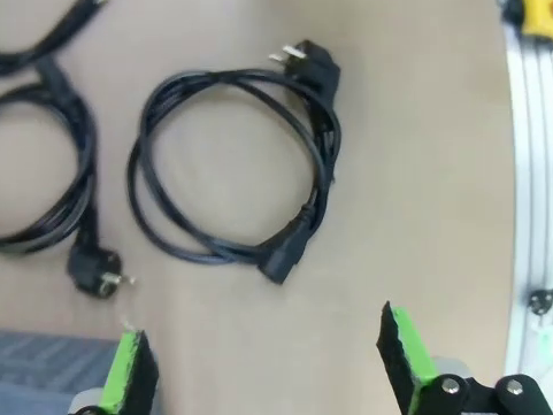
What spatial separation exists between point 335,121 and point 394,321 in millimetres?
197

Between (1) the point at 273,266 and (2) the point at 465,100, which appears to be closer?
(1) the point at 273,266

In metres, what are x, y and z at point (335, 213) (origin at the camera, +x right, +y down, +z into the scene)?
(0.046, 0.004, 0.324)

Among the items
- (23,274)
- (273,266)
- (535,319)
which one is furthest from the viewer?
(535,319)

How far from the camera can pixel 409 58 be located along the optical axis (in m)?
0.329

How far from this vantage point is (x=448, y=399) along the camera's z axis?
0.287 feet

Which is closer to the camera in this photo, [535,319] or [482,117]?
[482,117]

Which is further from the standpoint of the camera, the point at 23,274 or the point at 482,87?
the point at 482,87

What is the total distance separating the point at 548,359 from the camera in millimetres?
489

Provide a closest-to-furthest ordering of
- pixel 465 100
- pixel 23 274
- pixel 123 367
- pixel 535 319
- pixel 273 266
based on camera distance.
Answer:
pixel 123 367 < pixel 273 266 < pixel 23 274 < pixel 465 100 < pixel 535 319

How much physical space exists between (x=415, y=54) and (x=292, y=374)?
0.288 meters

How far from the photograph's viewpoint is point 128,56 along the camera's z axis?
31.1cm

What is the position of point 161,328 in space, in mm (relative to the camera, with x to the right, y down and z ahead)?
(-92, 95, 314)

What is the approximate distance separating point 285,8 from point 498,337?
13.66 inches

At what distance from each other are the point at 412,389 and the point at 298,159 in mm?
237

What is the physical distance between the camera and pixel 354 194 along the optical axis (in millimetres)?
325

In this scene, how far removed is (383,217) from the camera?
32.7 cm

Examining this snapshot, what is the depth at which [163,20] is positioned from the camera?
0.314 m

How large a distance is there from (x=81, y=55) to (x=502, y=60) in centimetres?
37.7

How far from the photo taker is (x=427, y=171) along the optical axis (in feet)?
1.081

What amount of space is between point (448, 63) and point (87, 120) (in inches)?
12.03

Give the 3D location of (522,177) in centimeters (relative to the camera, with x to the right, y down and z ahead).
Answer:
(32.4, -4.2, 48.5)

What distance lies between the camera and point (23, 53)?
29.3 cm
